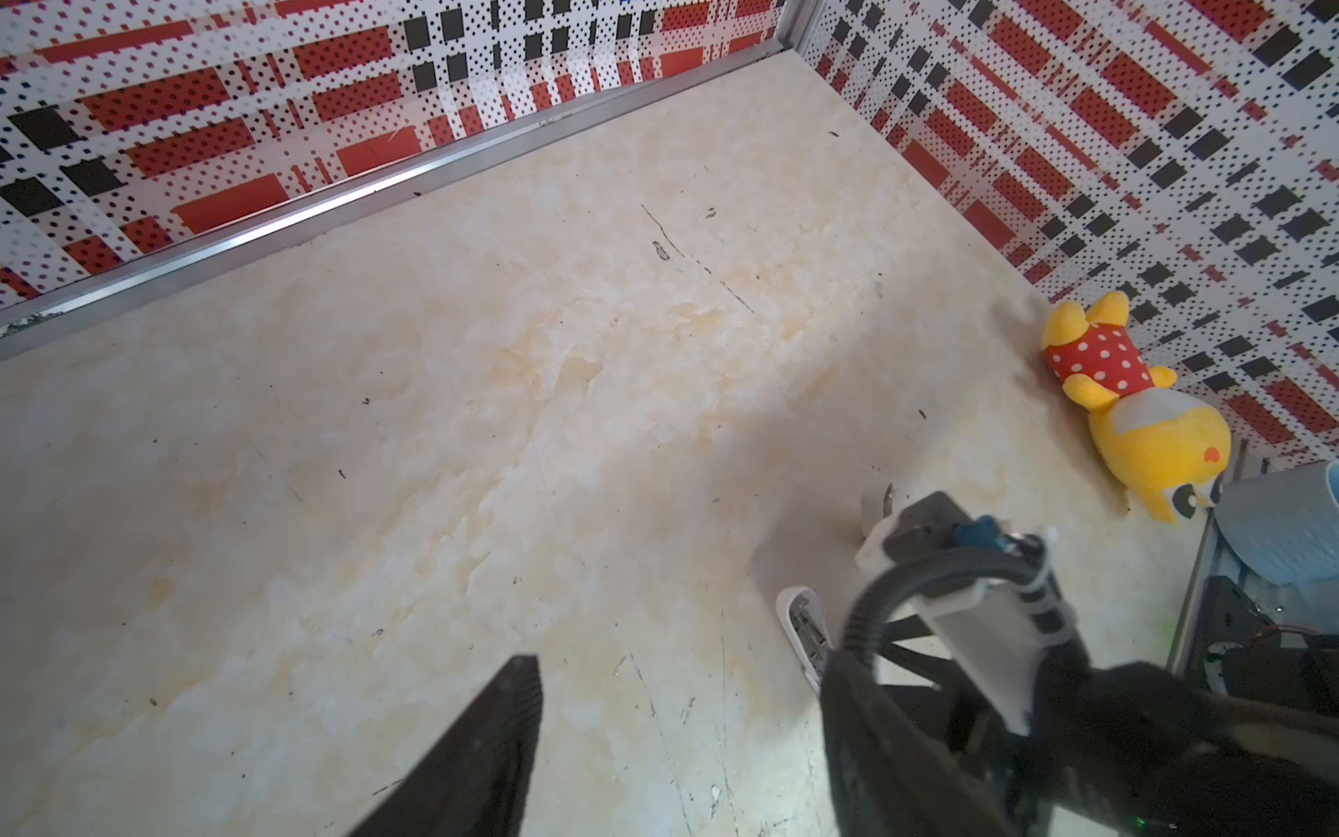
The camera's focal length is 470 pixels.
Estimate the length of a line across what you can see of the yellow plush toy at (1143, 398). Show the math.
True size ≈ 10.6 cm
Opposite edges: (1094, 438), (1175, 373)
Size in the image = √((1175 - 1094)² + (438 - 373)²) = 104 px
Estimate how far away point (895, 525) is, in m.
0.226
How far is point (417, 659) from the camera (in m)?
0.275
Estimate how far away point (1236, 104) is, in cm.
43.7
